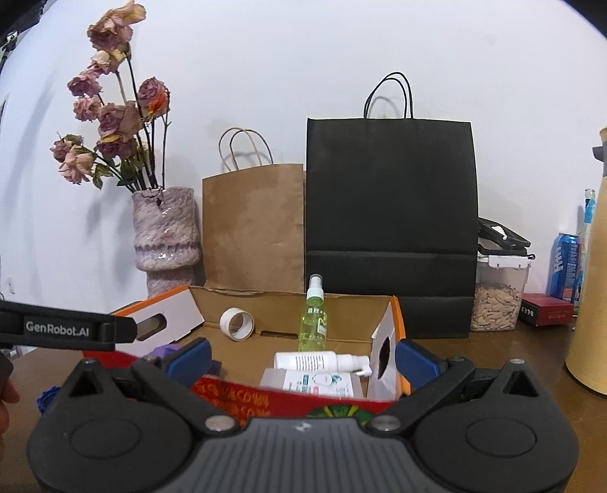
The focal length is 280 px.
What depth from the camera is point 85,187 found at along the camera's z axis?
2.005 feet

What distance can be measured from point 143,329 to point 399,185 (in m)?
0.408

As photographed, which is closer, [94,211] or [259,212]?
[259,212]

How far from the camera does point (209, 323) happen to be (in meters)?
0.446

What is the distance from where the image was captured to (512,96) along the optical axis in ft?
1.211

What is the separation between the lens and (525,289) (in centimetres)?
45.3

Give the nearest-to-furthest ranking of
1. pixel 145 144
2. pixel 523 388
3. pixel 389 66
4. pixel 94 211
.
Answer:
pixel 523 388
pixel 389 66
pixel 145 144
pixel 94 211

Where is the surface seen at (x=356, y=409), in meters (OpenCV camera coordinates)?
(0.032, 0.083, 0.158)

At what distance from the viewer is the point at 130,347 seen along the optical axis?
30.0cm

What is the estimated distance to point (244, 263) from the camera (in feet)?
1.541

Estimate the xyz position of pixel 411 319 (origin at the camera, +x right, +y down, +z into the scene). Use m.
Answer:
(0.157, 0.067, 0.391)

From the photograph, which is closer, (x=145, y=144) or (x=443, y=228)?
(x=443, y=228)

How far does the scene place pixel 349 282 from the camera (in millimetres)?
401

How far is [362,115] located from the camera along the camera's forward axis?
1.470 feet

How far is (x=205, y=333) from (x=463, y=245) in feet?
1.352

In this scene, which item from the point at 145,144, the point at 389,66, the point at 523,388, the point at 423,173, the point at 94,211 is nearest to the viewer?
the point at 523,388

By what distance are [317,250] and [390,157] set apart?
0.172m

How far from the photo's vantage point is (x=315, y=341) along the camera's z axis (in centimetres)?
31.6

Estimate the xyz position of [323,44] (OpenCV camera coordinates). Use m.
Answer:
(0.037, -0.462, 0.426)

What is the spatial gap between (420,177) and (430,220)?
6.3cm

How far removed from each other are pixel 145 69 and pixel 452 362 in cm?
84.5

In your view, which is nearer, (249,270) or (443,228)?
(443,228)

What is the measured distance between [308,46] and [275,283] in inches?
18.82
